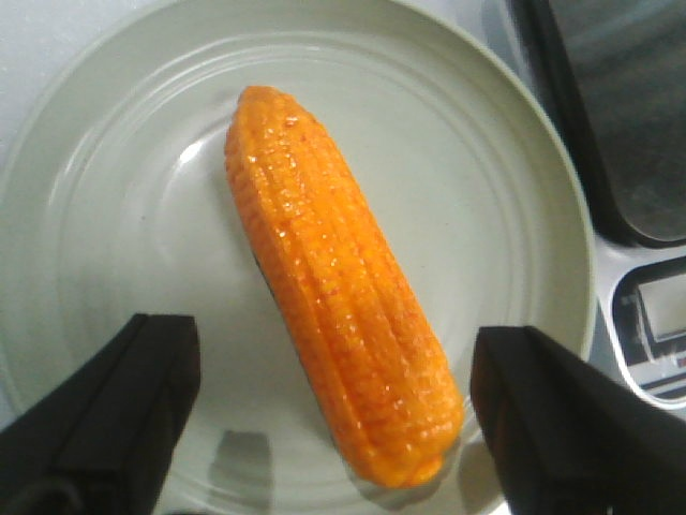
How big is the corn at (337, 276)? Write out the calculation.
Real size ≈ 13.7 cm
Edge pixels: (255, 86), (426, 482)
Size in the image = √((426 - 255)² + (482 - 86)²) = 431 px
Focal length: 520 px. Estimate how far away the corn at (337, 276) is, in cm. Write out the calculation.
Distance = focal length · real size / size in the image = 520 · 13.7 / 431 = 16.5 cm
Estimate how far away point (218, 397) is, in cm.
18.0
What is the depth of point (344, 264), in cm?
16.0
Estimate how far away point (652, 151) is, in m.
0.197
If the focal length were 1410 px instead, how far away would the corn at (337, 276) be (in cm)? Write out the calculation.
Distance = focal length · real size / size in the image = 1410 · 13.7 / 431 = 44.8 cm
